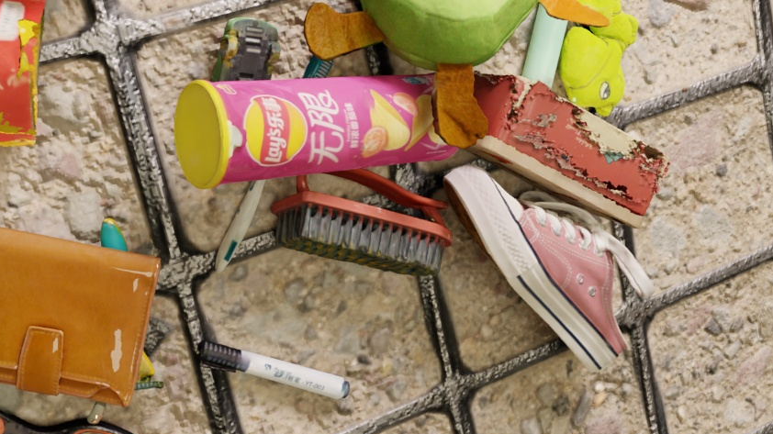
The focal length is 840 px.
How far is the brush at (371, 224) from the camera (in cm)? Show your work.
Edge pixels: (272, 204), (451, 242)
Actual size parallel to the image plane: about 14.1 cm
Apparent size = sqrt((451 - 272)^2 + (242 - 204)^2) = 183 px
Distance = focal length * actual size / apparent size = 840 * 14.1 / 183 = 64.7 cm
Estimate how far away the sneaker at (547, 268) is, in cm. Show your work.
Edge pixels: (451, 169), (622, 352)
Actual size parallel to the image plane: about 20.3 cm
Apparent size = sqrt((622 - 451)^2 + (352 - 169)^2) = 250 px
Distance = focal length * actual size / apparent size = 840 * 20.3 / 250 = 68.2 cm
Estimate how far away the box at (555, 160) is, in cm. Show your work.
Edge pixels: (475, 95), (658, 189)
Actual size parallel to the image plane: about 16.6 cm
Apparent size = sqrt((658 - 475)^2 + (189 - 95)^2) = 206 px
Distance = focal length * actual size / apparent size = 840 * 16.6 / 206 = 67.7 cm
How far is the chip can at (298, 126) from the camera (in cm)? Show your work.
Edge pixels: (174, 137), (432, 106)
Actual size parallel to the image plane: about 18.5 cm
Apparent size = sqrt((432 - 174)^2 + (137 - 106)^2) = 260 px
Distance = focal length * actual size / apparent size = 840 * 18.5 / 260 = 59.8 cm
